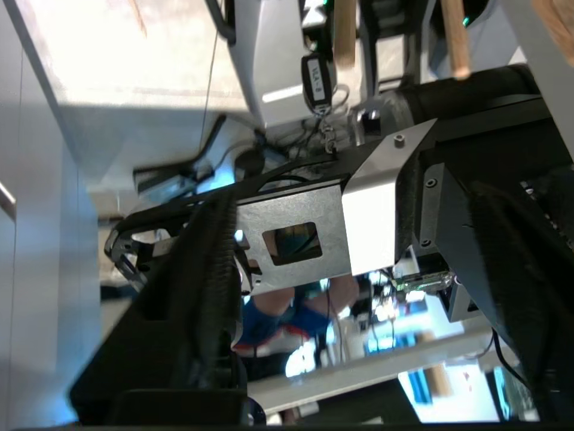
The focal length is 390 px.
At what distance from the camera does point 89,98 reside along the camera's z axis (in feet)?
3.518

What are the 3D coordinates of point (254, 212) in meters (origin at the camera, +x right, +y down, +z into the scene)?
(-0.030, -0.003, 0.359)

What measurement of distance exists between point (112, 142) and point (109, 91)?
23.9 centimetres

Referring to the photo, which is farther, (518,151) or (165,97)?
(165,97)

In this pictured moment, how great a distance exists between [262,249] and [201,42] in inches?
29.54

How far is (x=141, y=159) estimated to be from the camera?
4.538 ft

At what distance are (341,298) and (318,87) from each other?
55.08 inches

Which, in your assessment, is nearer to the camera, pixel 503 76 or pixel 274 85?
pixel 503 76

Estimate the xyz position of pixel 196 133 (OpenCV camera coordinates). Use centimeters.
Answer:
(-29.7, -26.8, 129.6)

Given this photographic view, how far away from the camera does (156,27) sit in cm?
90.8

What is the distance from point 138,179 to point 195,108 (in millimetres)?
454

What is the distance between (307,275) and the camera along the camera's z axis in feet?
1.420

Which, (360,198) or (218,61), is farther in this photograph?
(218,61)

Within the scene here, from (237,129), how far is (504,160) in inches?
42.59

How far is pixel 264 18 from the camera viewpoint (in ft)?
1.959

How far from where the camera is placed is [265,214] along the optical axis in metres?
0.361

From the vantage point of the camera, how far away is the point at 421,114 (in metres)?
0.413

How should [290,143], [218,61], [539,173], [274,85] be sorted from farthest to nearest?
1. [290,143]
2. [218,61]
3. [274,85]
4. [539,173]

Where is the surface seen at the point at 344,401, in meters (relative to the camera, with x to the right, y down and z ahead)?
(0.146, 0.481, 0.977)

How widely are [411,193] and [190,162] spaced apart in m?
1.198

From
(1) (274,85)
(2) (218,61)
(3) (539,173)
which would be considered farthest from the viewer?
(2) (218,61)

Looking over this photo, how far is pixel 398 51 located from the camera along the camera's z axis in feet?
2.264

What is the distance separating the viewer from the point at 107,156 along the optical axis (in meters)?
1.335
